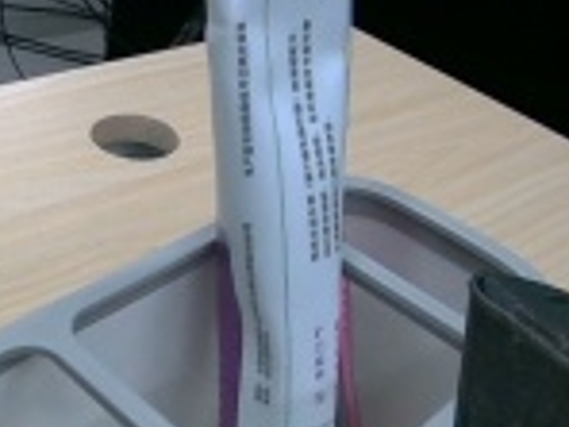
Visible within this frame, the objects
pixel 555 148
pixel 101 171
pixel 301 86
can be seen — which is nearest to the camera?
pixel 301 86

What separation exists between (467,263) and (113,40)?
1.415 meters

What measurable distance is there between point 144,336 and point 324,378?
44 millimetres

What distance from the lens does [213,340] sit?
8.69 inches

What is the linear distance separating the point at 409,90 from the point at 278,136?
0.410 metres

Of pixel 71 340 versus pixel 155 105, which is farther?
pixel 155 105

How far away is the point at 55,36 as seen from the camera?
6.359 feet

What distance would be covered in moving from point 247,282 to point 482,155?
1.179ft

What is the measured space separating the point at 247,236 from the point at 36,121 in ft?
0.992

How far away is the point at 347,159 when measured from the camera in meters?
0.487

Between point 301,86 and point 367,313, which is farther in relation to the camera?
point 367,313

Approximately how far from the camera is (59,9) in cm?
204.8

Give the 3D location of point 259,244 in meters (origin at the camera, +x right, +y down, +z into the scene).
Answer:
(-0.006, 0.007, 0.189)

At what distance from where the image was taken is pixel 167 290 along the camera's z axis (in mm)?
198

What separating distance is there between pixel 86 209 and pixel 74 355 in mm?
242

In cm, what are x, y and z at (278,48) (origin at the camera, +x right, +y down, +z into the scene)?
(-0.2, -3.5, 18.4)

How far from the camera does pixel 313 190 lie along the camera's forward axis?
0.626ft

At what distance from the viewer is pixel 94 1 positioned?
207.6 cm

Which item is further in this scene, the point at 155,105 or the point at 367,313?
the point at 155,105

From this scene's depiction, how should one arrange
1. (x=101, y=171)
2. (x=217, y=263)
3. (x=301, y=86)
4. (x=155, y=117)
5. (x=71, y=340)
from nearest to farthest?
(x=71, y=340) → (x=301, y=86) → (x=217, y=263) → (x=101, y=171) → (x=155, y=117)

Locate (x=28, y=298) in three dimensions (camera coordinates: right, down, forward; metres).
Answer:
(-0.107, 0.035, 0.337)

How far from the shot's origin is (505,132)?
560 mm

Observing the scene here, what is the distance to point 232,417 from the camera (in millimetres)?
209
